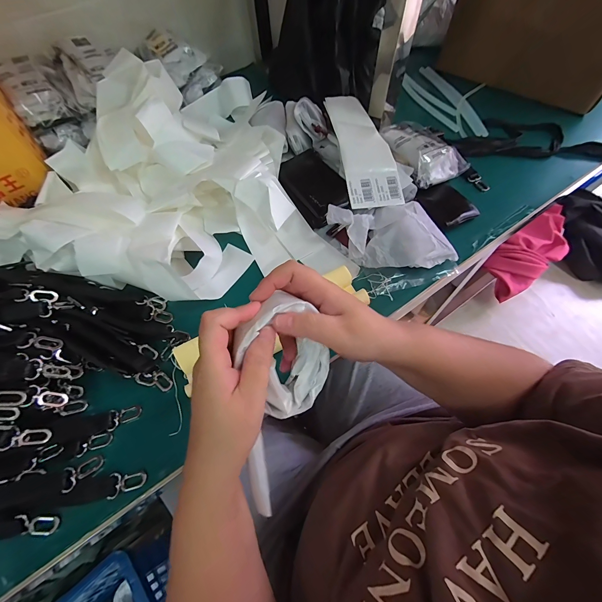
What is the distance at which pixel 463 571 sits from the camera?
0.175 m

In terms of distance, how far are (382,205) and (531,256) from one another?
92.5 cm

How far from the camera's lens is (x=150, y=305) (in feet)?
1.463

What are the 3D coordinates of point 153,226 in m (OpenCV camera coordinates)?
(-0.235, -0.118, 0.457)

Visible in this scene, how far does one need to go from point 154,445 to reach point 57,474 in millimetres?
108

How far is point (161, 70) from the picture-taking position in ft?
1.712

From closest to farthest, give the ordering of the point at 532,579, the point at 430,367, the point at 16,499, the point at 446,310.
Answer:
1. the point at 532,579
2. the point at 430,367
3. the point at 16,499
4. the point at 446,310

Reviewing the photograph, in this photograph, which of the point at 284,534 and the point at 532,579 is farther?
the point at 284,534

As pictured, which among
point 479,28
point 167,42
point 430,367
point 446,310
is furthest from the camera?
point 446,310

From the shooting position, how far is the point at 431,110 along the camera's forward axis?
0.688 m

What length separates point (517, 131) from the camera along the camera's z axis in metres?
0.612

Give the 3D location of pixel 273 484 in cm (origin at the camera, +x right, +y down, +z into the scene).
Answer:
(-4.0, 27.2, 42.7)

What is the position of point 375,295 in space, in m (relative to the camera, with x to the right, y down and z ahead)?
(0.112, -0.008, 0.432)

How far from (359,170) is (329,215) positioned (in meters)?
0.116

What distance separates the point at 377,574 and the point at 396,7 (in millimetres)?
671

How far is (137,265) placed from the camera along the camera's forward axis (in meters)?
0.416

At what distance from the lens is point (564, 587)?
0.498 ft

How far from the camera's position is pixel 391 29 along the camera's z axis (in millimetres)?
450

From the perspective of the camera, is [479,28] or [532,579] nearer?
[532,579]

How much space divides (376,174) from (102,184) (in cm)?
49.9

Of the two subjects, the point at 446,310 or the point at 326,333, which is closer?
the point at 326,333

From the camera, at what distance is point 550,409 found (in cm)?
24.7

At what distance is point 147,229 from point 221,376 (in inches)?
13.73
